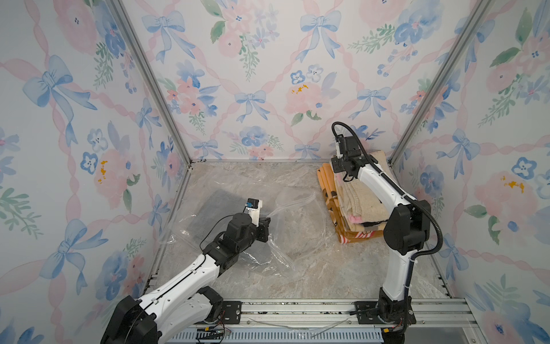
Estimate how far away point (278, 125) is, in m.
1.10
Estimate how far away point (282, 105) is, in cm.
101.8
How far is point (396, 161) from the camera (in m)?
1.24
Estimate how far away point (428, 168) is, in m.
0.99
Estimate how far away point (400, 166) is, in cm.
121.7
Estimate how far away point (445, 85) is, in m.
0.89
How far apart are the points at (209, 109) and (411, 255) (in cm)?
98.7
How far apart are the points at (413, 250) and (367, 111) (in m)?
0.70
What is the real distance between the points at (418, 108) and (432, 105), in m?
0.06
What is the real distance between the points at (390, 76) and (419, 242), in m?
0.71
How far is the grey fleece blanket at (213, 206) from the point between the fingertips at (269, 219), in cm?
32.2
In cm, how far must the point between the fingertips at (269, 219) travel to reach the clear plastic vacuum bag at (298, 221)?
22.5
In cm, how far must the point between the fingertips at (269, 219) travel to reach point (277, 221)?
6.8
